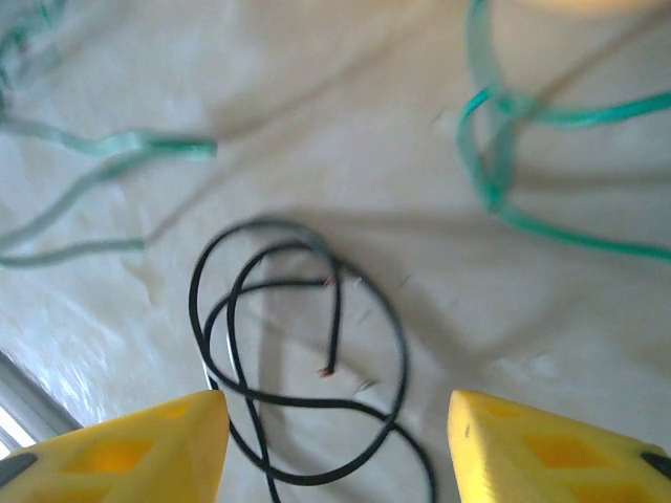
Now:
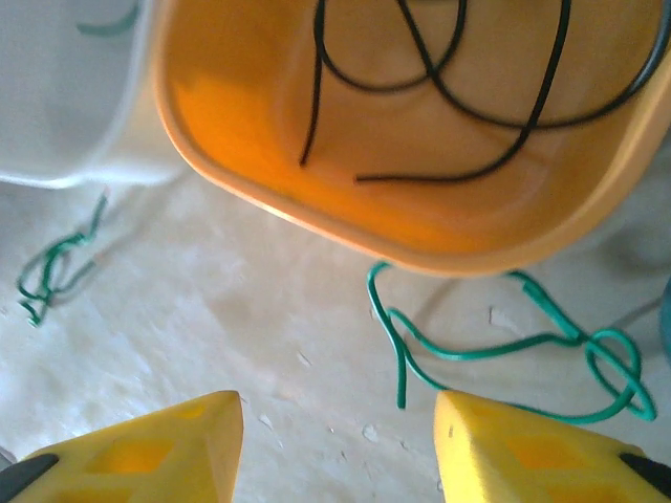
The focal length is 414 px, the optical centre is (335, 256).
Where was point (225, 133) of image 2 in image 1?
out of view
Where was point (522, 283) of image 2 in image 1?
out of view
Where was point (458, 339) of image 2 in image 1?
[564, 163]
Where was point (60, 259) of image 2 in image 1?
[14, 48]
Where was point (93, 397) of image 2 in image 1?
[49, 231]
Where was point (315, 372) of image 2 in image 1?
[345, 205]
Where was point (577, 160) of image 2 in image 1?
out of view
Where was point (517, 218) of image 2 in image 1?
out of view
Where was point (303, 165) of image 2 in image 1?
out of view
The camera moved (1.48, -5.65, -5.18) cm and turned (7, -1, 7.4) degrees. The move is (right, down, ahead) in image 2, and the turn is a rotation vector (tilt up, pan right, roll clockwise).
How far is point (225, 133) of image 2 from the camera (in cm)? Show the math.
Same point in image 1: out of view, so can't triangulate
Estimated depth ≈ 17.1 cm
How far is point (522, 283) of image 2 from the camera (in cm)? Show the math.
Same point in image 1: out of view, so can't triangulate
Estimated depth ≈ 16.7 cm
